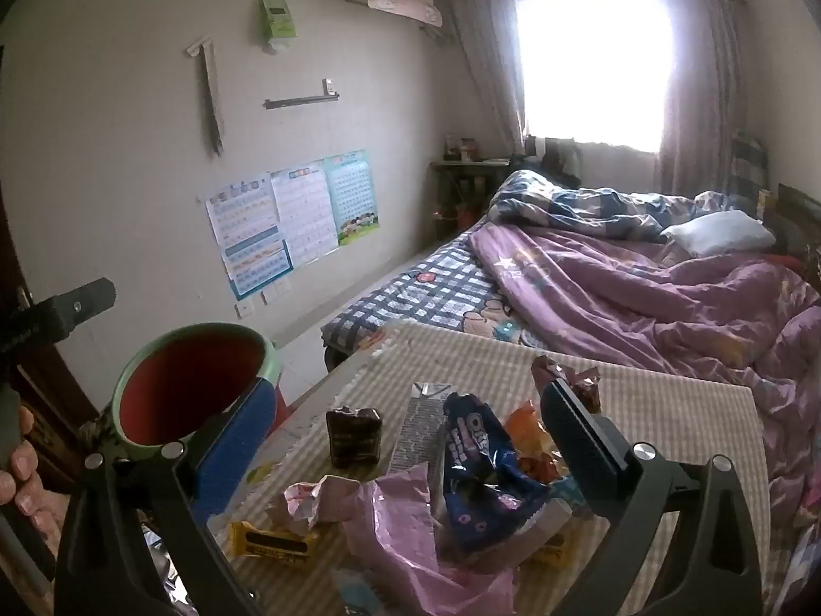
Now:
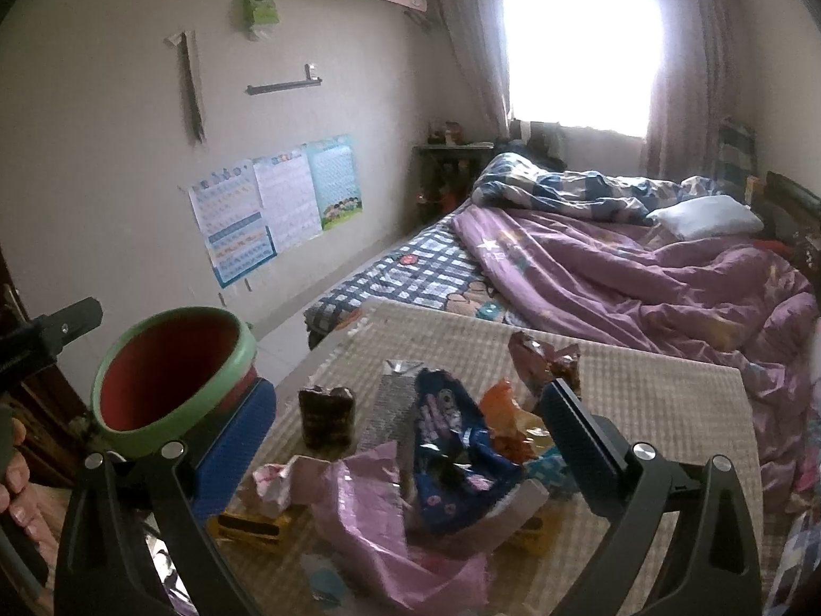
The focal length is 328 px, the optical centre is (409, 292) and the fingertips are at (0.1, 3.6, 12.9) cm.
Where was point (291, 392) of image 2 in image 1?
[317, 411]
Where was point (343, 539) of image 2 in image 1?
[377, 556]
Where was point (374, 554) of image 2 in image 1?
[409, 570]
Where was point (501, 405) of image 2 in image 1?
[526, 428]
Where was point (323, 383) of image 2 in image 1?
[349, 403]
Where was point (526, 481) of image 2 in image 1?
[552, 500]
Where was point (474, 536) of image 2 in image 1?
[501, 551]
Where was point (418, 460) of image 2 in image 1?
[448, 480]
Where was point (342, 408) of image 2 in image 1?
[369, 428]
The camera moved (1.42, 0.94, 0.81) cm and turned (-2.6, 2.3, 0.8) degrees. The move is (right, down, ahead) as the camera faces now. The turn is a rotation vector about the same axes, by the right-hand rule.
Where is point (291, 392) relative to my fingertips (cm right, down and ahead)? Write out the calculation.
Same point in image 1: (317, 411)
Lens distortion: too large to triangulate
Depth by eye ≈ 33.2 cm
Right of the camera ≈ -12.9 cm
Down from the camera ≈ 11.0 cm
From the fingertips = (right, down, depth) - fingertips = (-12.9, 11.0, 33.2) - (0.1, 3.6, 12.9) = (-13.0, 7.4, 20.3) cm
Would closing now pinch that exact spot? no
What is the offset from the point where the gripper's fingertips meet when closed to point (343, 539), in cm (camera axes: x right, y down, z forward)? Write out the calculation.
Same point in image 1: (377, 556)
Lens distortion: too large to triangulate
Depth by eye ≈ 13.4 cm
Right of the camera ≈ -3.5 cm
Down from the camera ≈ 13.1 cm
From the fingertips = (right, down, depth) - fingertips = (-3.5, 13.1, 13.4) - (0.1, 3.6, 12.9) = (-3.6, 9.5, 0.5) cm
Would closing now pinch that exact spot? no
